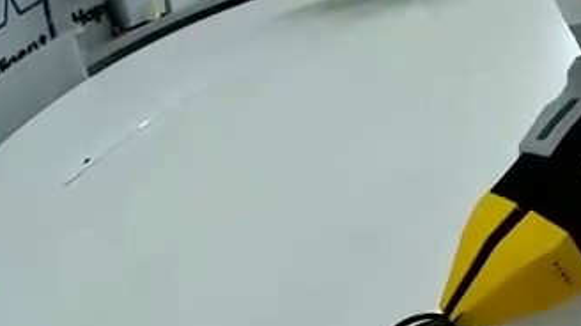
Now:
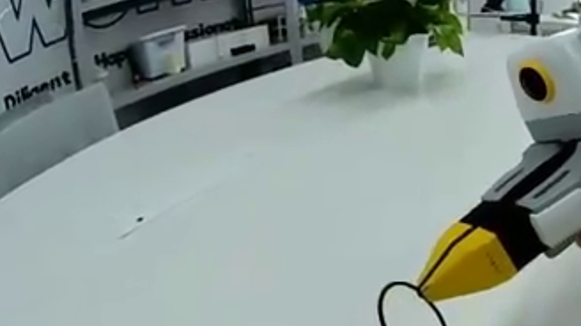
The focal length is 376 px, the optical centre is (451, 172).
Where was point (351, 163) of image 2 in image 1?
[334, 71]
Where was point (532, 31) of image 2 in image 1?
out of view
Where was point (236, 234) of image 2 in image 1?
[187, 164]
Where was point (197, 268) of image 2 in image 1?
[137, 212]
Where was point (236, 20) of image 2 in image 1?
out of view
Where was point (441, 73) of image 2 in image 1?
out of view
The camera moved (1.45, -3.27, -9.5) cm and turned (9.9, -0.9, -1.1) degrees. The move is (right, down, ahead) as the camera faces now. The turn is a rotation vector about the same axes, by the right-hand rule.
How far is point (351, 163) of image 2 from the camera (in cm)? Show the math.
Match in image 1: (334, 71)
Lens distortion: too large to triangulate
Depth ≈ 50.5 cm
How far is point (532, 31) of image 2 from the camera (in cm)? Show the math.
Match in image 1: out of view, so can't triangulate
Depth ≈ 202.6 cm
